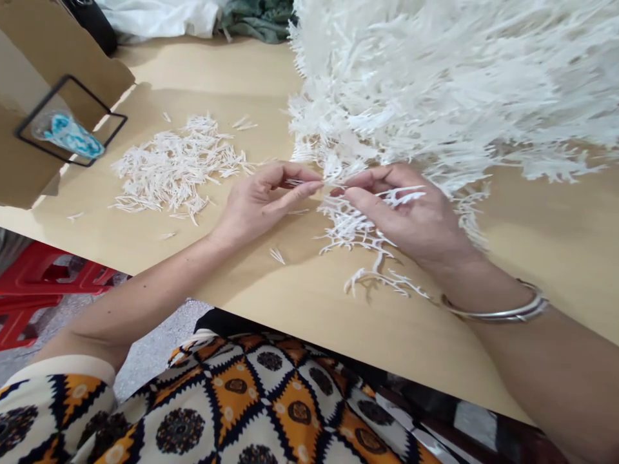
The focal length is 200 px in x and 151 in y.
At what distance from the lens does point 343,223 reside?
0.876ft

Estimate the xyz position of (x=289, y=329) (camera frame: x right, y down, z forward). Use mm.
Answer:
(-24, 153, 250)

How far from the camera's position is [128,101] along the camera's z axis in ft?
0.93

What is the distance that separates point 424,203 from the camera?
9.04 inches

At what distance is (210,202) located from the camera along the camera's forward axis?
26.6 cm

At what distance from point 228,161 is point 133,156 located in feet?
0.55

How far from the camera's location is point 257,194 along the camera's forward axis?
200 mm

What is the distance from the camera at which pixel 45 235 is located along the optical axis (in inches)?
7.90

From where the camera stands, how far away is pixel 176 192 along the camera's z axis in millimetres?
257

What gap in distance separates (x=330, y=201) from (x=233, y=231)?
127 millimetres

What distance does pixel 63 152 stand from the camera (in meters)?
0.22

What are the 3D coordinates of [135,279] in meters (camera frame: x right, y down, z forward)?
(-0.190, 0.073, 0.177)

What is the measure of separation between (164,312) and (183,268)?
78 millimetres

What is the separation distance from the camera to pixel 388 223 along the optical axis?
21.7 cm

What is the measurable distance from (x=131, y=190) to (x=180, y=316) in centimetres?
96.0

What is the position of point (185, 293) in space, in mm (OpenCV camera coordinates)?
(-138, 95, 202)

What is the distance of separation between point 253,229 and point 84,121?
41.4 cm

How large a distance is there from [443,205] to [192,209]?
0.27 m
